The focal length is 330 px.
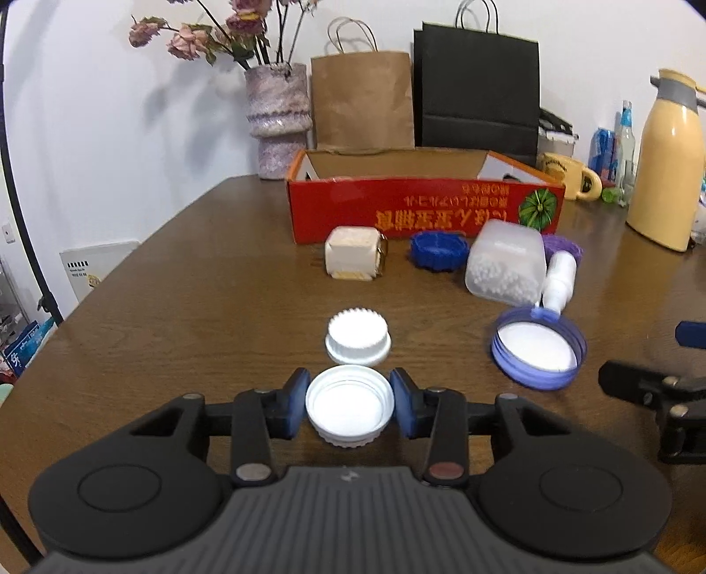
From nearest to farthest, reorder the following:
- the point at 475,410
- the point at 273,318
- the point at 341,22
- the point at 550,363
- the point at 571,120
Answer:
1. the point at 475,410
2. the point at 550,363
3. the point at 273,318
4. the point at 341,22
5. the point at 571,120

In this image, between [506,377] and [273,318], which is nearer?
[506,377]

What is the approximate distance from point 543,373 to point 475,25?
2.510ft

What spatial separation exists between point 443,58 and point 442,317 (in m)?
0.545

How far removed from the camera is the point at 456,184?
0.321 m

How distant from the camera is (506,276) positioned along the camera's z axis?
9.44 inches

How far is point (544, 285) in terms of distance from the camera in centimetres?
23.3

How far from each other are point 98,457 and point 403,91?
709 mm

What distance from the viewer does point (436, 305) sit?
0.826 ft

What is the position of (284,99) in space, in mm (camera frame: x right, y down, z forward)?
(-126, -370, 538)

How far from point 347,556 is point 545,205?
0.410 metres

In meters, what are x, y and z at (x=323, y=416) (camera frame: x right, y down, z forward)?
(-0.012, 0.051, 0.131)

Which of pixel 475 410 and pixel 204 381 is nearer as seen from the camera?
pixel 475 410

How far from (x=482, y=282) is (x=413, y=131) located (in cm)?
48.5

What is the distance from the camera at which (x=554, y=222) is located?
1.160 ft

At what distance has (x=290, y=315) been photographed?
247 mm

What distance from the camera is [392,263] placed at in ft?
1.020

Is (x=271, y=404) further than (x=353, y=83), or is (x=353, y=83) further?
(x=353, y=83)

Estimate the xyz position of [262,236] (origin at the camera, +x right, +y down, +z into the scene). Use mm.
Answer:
(-107, -70, 382)

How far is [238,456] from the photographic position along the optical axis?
0.065 metres

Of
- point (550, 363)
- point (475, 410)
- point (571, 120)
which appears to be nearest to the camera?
point (475, 410)

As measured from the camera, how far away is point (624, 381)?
0.113 m

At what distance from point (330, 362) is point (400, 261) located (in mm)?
147
